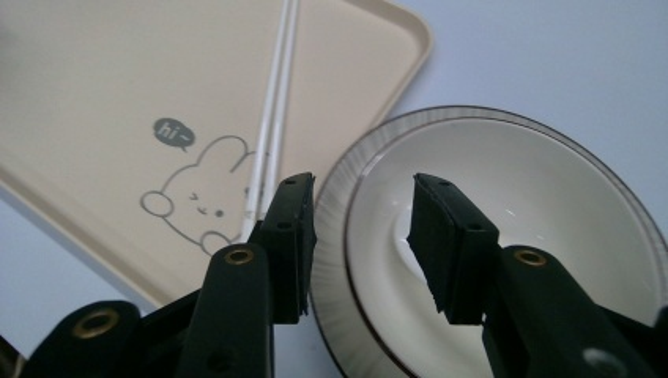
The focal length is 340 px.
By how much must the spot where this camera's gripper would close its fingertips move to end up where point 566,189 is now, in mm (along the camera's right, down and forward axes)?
(95, -6, 39)

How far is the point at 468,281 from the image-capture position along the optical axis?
0.077m

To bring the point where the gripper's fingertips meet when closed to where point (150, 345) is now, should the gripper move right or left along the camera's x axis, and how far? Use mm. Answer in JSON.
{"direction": "left", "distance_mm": 42}

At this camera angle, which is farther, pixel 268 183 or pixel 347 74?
pixel 347 74

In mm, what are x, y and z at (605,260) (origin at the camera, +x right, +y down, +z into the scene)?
(114, 30, 142)

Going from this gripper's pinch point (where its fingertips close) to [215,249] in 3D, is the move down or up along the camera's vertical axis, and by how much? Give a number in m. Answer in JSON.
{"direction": "down", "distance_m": 0.028}

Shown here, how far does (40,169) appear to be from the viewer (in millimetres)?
215

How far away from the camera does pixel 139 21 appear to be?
269 mm

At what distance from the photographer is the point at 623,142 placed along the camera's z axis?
9.37 inches

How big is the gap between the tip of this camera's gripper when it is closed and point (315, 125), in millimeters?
132

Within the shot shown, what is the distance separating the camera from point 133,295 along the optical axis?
0.188 metres

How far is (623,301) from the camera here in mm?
134

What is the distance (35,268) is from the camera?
0.633 ft

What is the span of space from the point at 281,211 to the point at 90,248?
165mm

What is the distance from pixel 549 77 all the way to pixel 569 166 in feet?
0.490

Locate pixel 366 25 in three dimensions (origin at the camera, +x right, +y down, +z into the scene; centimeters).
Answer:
(2.6, -13.0, 27.1)

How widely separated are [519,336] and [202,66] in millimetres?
258

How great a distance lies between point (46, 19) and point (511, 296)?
0.362 metres

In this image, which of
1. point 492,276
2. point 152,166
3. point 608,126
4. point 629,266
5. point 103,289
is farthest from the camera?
point 608,126

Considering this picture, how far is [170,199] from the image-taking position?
20.8cm

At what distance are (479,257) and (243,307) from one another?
0.050 meters

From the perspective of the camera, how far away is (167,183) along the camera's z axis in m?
0.213

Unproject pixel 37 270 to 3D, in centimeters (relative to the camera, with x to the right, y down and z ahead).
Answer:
(-16.8, 4.6, 19.3)

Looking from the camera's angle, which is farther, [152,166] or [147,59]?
[147,59]

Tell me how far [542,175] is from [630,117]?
6.25 inches

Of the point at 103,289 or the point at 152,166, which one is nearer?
the point at 103,289

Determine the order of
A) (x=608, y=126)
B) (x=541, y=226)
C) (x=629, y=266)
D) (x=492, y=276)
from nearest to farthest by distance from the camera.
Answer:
(x=492, y=276)
(x=629, y=266)
(x=541, y=226)
(x=608, y=126)
